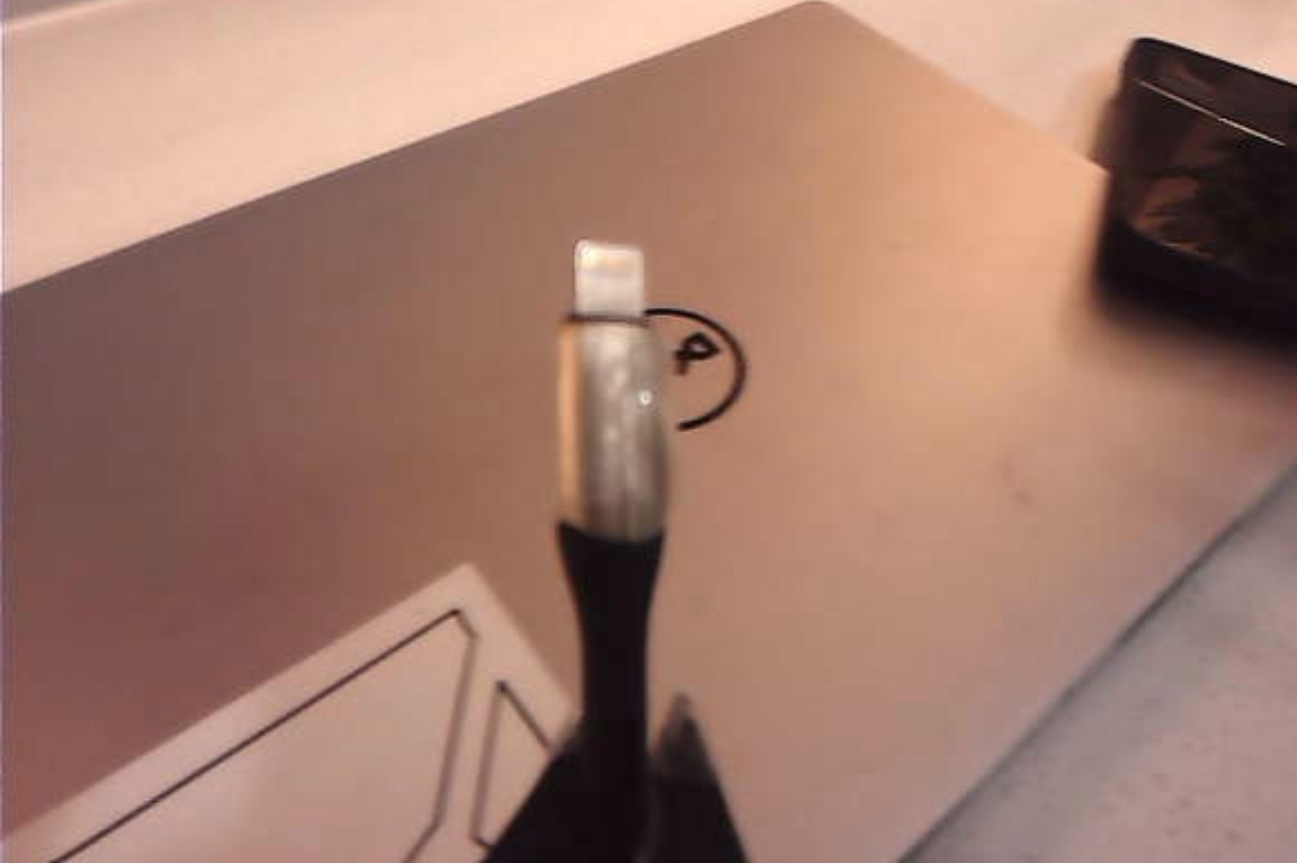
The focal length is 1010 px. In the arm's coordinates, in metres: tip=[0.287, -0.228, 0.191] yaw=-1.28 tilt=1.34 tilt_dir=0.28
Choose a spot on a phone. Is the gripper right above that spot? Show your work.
Phone: pixel (1244, 220)
Going straight down, the gripper lands at: (635, 735)
Gap right in the image ≈ 0.156 m
Gap up in the image ≈ 0.194 m
Image right, in the arm's axes = (cos(yaw), sin(yaw)) = (cos(-1.28), sin(-1.28)) = (0.287, -0.958)
Image up, in the arm's axes = (-sin(yaw), cos(yaw)) = (0.958, 0.287)
Move = gap right × image right + gap up × image up = 0.156 × (0.287, -0.958) + 0.194 × (0.958, 0.287) = (0.231, -0.094) m
Target = tip + move = (0.287, -0.228) + (0.231, -0.094) = (0.518, -0.322) m
Length of the move = √(0.231² + (-0.094)²) = 0.249 m
Lined up (within 0.02 m)? 0.249 ≥ 0.02, so no
